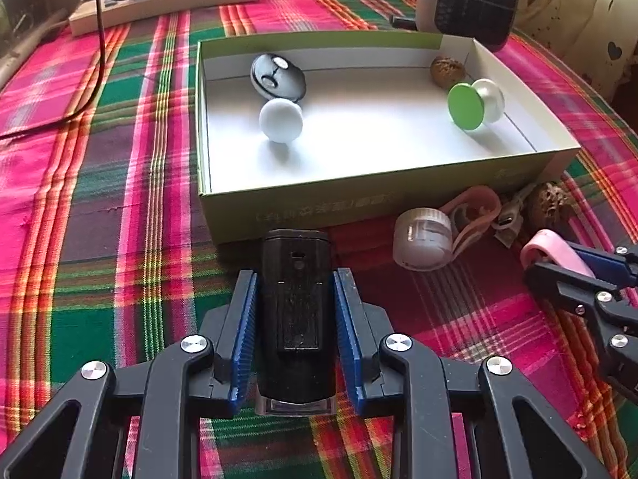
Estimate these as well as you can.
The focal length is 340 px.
Camera's view: is rightward or leftward the way to push the white knob so it ends up touching the green-and-white spool?

Rightward.

If you cut out the walnut and the white knob and pasted them in a row reversing their left-to-right order, which would be leftmost, the white knob or the walnut?

The walnut.

In a selfie-style mirrored version of this photo, is the walnut on the right side?

No.

If you sort the black round disc and the green-and-white spool by negative x ascending, which is at index 0, the black round disc or the green-and-white spool?

The green-and-white spool.

